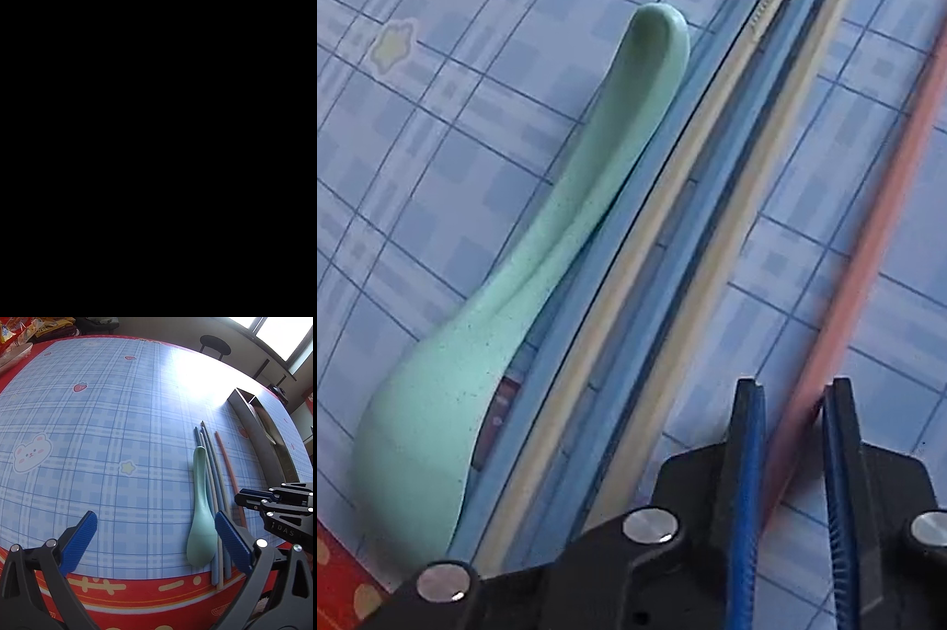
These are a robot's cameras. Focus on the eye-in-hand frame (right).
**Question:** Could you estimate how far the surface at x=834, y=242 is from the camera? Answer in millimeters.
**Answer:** 134 mm

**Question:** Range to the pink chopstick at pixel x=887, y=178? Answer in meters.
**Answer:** 0.132 m

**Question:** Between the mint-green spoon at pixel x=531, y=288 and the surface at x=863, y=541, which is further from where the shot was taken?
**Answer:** The mint-green spoon at pixel x=531, y=288

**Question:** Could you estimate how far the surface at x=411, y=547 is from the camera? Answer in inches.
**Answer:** 5.9 in

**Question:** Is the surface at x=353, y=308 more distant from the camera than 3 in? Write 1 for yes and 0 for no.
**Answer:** 1

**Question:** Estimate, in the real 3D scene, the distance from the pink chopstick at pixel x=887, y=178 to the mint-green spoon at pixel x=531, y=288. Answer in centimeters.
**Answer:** 8.1 cm

